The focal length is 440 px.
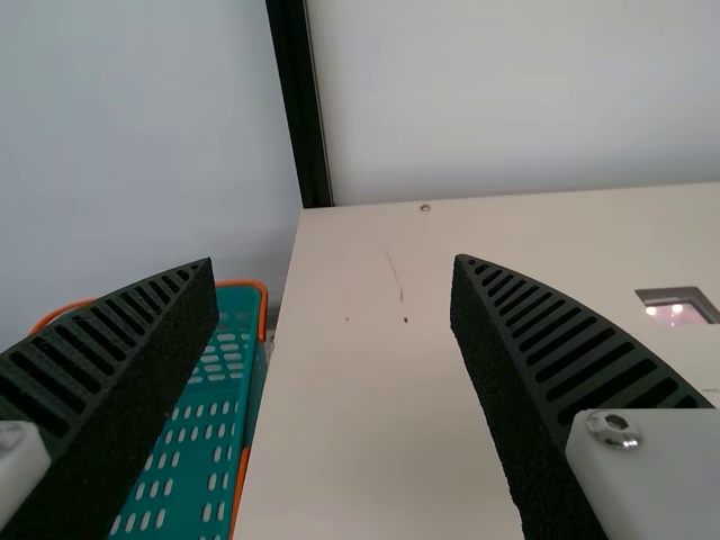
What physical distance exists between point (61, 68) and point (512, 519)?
67.0cm

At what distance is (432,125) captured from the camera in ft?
1.937

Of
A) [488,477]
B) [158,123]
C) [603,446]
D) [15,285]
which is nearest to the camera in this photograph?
[603,446]

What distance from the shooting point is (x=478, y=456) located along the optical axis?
1.052 feet

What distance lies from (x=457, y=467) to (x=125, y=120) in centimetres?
57.2

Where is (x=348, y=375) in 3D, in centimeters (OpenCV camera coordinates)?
(-1.0, 9.9, 38.6)

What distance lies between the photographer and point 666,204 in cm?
55.3

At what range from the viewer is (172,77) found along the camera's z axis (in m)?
0.545

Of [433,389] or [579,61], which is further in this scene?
[579,61]

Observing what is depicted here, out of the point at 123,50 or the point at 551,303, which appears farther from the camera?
the point at 123,50

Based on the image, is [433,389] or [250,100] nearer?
[433,389]

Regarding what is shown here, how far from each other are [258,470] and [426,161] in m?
0.455

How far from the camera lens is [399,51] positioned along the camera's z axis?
0.531 metres

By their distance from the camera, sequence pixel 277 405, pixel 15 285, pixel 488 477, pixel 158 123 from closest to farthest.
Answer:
pixel 488 477 < pixel 277 405 < pixel 158 123 < pixel 15 285

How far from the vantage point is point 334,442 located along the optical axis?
1.108 ft

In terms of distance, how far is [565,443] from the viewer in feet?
0.235

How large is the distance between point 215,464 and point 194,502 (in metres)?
0.050

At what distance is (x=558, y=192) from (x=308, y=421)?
455 mm

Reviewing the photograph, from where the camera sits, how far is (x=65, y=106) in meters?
0.563

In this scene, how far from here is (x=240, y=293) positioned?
56.4cm

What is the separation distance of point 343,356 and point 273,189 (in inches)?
12.95

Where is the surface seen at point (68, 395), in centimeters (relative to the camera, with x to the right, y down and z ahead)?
(-5.3, 2.4, 7.9)

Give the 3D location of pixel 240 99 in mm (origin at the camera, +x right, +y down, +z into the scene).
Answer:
(-154, -211, 563)
